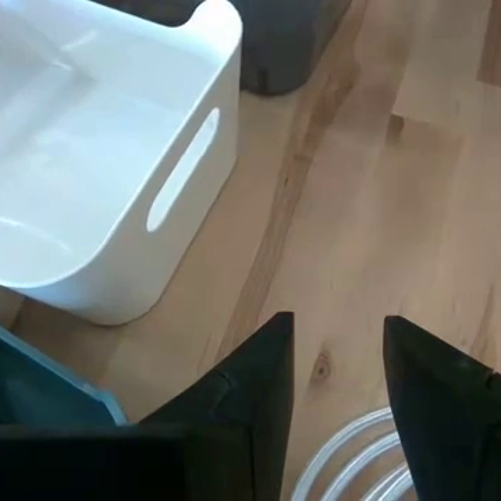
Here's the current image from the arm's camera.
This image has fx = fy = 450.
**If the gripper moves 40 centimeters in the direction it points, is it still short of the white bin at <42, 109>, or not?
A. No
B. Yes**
A

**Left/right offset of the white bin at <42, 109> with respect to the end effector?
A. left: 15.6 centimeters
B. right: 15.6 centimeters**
A

